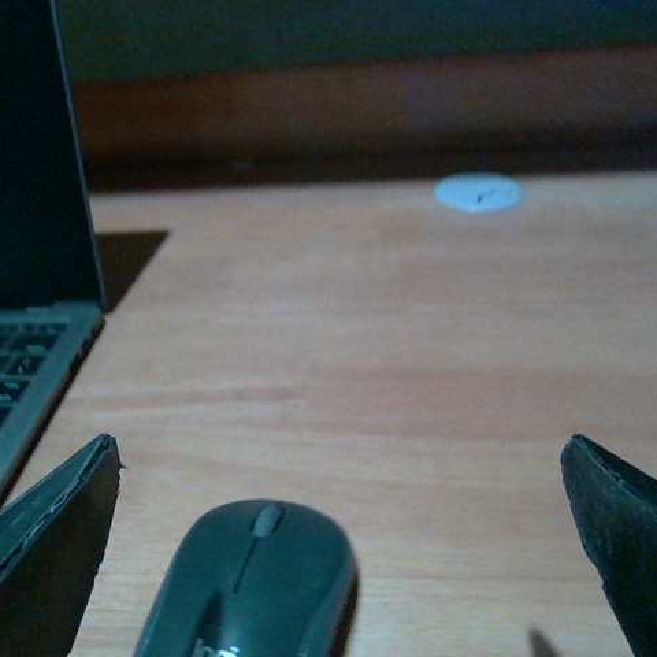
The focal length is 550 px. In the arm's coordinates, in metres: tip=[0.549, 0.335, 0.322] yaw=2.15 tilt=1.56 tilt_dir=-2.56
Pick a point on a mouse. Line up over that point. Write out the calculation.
Mouse: at (252, 582)
Spot straight below the gripper: below the image
Offset right in the image ≈ -0.025 m
Offset up in the image ≈ 0.021 m
Image right, in the arm's axes = (cos(yaw), sin(yaw)) = (cos(2.15), sin(2.15)) = (-0.547, 0.837)
Image up, in the arm's axes = (-sin(yaw), cos(yaw)) = (-0.837, -0.547)
Move = offset right * image right + offset up * image up = -0.025 * (-0.547, 0.837) + 0.021 * (-0.837, -0.547) = (-0.004, -0.032) m
New position = tip + move = (0.549, 0.335) + (-0.004, -0.032) = (0.545, 0.303) m
Distance to move = sqrt((-0.004)^2 + (-0.032)^2) = 0.032 m
Lined up before moving (within 0.02 m)? 0.032 >= 0.02, so no
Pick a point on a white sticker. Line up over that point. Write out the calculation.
White sticker: at (479, 192)
Spot straight below the gripper: below the image
Offset right in the image ≈ 0.137 m
Offset up in the image ≈ 0.363 m
Image right, in the arm's axes = (cos(yaw), sin(yaw)) = (cos(2.15), sin(2.15)) = (-0.547, 0.837)
Image up, in the arm's axes = (-sin(yaw), cos(yaw)) = (-0.837, -0.547)
Move = offset right * image right + offset up * image up = 0.137 * (-0.547, 0.837) + 0.363 * (-0.837, -0.547) = (-0.379, -0.084) m
New position = tip + move = (0.549, 0.335) + (-0.379, -0.084) = (0.170, 0.251) m
Distance to move = sqrt((-0.379)^2 + (-0.084)^2) = 0.388 m
Lined up before moving (within 0.02 m)? 0.388 >= 0.02, so no
